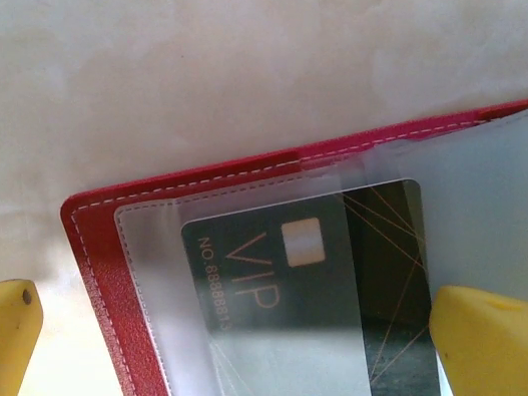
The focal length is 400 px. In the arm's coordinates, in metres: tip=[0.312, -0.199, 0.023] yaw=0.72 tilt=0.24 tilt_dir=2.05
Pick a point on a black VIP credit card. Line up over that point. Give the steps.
Black VIP credit card: pixel (320, 286)
Going straight down, the gripper lands at: (235, 294)
Gap right in the picture ~ 0.020 m
Gap up in the picture ~ 0.003 m
Picture right, in the arm's axes = (cos(yaw), sin(yaw)) = (cos(0.72), sin(0.72)) = (0.752, 0.659)
Picture up, in the arm's axes = (-sin(yaw), cos(yaw)) = (-0.659, 0.752)
Move = gap right * picture right + gap up * picture up = 0.020 * (0.752, 0.659) + 0.003 * (-0.659, 0.752) = (0.013, 0.015) m
New position = tip + move = (0.312, -0.199) + (0.013, 0.015) = (0.325, -0.184) m
Length of the move = sqrt(0.013**2 + 0.015**2) = 0.01985 m
Lined up before moving (within 0.02 m)? 0.01985 < 0.02, so yes
